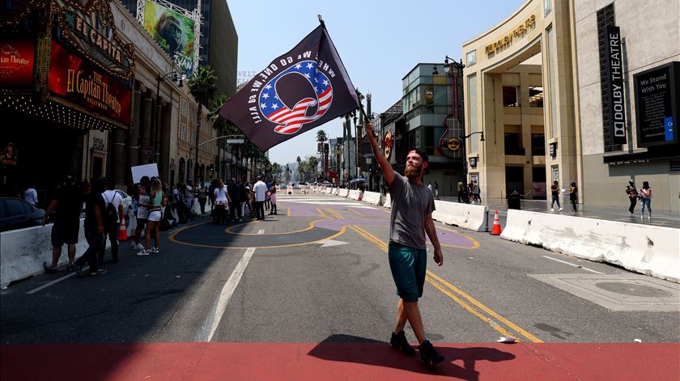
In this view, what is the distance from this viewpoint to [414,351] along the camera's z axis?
12.2 ft

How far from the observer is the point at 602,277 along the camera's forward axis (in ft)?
23.5

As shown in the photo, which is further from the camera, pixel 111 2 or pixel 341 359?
pixel 111 2

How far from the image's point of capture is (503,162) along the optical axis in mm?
37844

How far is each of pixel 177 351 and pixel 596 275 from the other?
7.79 metres

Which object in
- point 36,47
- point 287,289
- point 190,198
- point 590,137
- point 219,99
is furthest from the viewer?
point 219,99

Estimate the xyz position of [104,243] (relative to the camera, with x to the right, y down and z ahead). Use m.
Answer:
(-4.98, 1.13, 7.52)

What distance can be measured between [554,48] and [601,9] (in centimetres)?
407

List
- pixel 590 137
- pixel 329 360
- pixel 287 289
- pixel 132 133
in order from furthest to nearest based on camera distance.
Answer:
pixel 132 133, pixel 590 137, pixel 287 289, pixel 329 360

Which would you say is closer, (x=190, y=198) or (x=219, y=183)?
(x=219, y=183)

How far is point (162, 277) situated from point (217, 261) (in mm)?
1489

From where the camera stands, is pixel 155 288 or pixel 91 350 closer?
pixel 91 350

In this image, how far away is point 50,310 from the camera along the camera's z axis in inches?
195

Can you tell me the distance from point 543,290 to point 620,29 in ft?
87.2

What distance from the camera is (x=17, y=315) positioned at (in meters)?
4.73

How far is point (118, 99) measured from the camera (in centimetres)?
1781

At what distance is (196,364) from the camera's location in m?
3.39

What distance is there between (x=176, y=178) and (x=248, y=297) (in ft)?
154

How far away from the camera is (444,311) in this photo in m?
4.95

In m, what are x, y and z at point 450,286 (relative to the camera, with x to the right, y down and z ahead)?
(1.92, 1.68, 6.20)

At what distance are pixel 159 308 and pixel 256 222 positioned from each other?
37.5ft

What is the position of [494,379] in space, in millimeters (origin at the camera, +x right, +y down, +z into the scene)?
(1385, 1702, 3199)

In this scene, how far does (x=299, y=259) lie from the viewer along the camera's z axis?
332 inches
